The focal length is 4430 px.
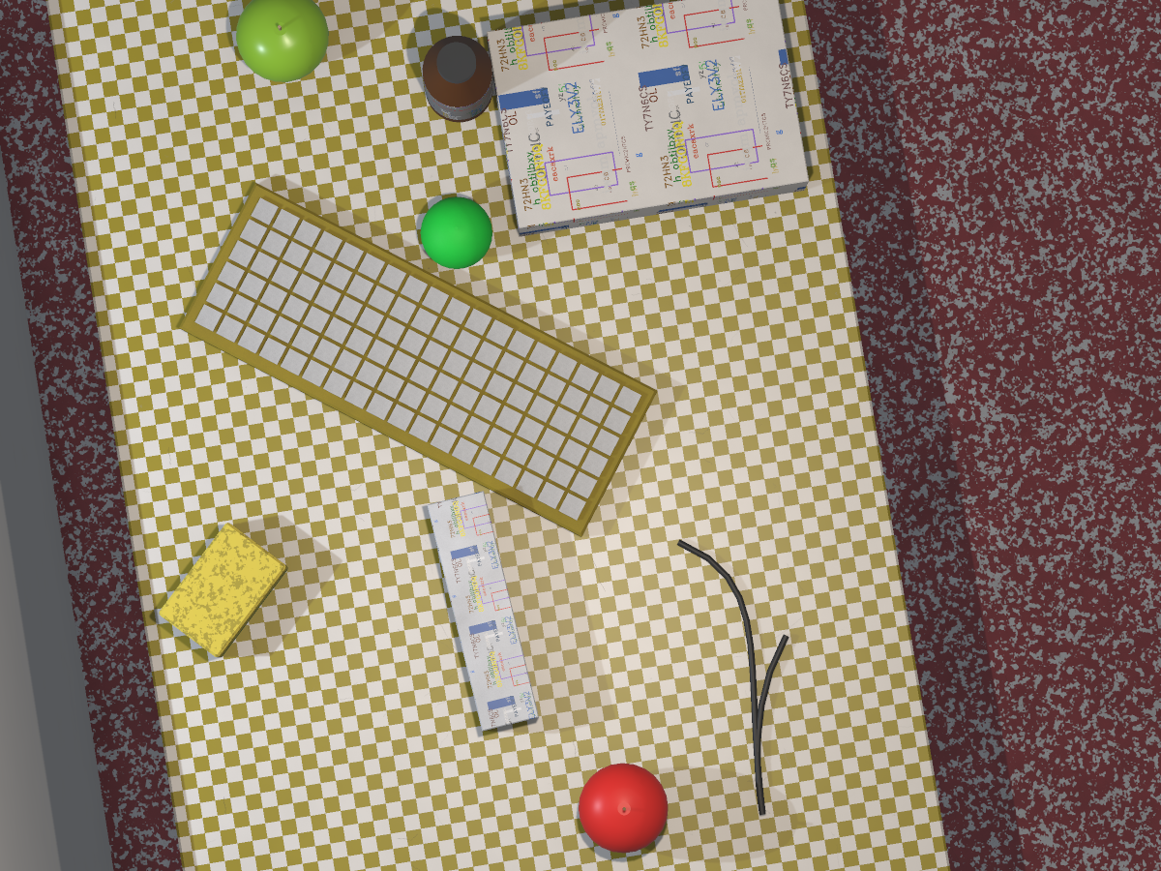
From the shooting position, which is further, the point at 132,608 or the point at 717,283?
the point at 132,608

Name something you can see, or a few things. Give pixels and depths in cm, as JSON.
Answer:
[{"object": "bottle", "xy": [458, 78], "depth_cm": 338.1}, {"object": "box", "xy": [483, 611], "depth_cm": 346.1}]

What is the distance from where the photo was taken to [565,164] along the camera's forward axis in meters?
3.459

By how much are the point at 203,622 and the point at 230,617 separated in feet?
0.070

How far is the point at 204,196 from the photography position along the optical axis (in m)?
3.516

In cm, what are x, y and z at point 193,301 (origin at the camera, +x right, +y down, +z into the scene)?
(-30.6, -10.6, 349.8)

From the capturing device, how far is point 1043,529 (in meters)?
4.403

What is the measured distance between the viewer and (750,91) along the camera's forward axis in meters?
3.465

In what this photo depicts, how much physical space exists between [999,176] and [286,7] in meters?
1.163

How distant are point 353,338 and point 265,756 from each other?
0.336 m

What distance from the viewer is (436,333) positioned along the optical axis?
11.463ft

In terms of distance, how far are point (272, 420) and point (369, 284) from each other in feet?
0.435

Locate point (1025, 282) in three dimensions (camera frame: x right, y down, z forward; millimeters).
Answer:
(443, -153, 4419)

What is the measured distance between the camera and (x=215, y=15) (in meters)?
3.526

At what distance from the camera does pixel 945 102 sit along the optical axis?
443.0 cm

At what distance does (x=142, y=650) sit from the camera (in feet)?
14.384

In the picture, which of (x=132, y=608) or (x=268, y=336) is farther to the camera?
(x=132, y=608)
